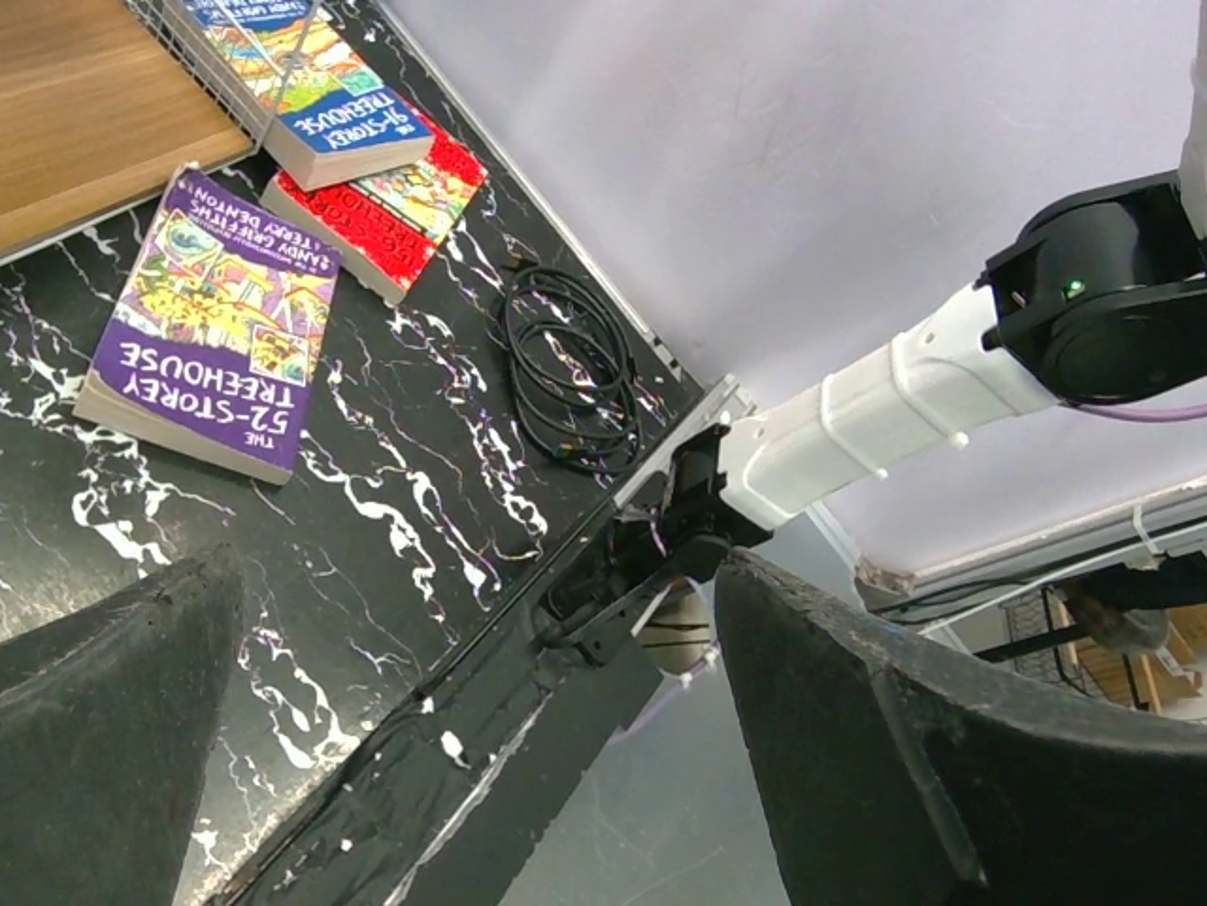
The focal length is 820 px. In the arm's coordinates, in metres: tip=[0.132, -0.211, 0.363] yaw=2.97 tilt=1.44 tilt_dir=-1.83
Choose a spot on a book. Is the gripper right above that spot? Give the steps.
Book: pixel (197, 382)
Spot straight below the gripper: (97, 796)
Offset right in the image ≈ -0.001 m
Offset up in the image ≈ 0.234 m
Image right, in the arm's axes = (cos(yaw), sin(yaw)) = (cos(2.97), sin(2.97)) = (-0.985, 0.171)
Image up, in the arm's axes = (-sin(yaw), cos(yaw)) = (-0.171, -0.985)
Move = offset right * image right + offset up * image up = -0.001 * (-0.985, 0.171) + 0.234 * (-0.171, -0.985) = (-0.039, -0.231) m
Target = tip + move = (0.132, -0.211) + (-0.039, -0.231) = (0.093, -0.442) m
Length of the move = sqrt((-0.039)^2 + (-0.231)^2) = 0.234 m
Lined up (within 0.02 m)? 0.234 >= 0.02, so no
